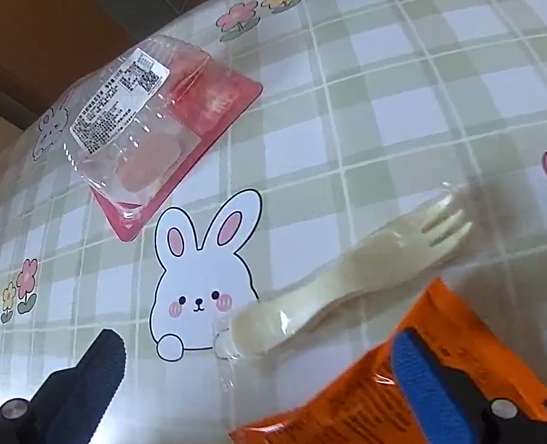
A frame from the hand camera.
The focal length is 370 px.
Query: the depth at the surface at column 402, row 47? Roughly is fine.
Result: 20 cm
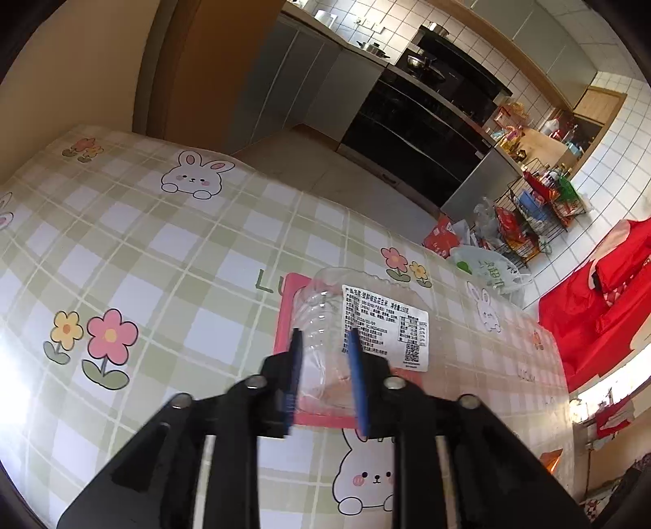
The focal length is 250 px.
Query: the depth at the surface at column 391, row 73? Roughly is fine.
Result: 120 cm
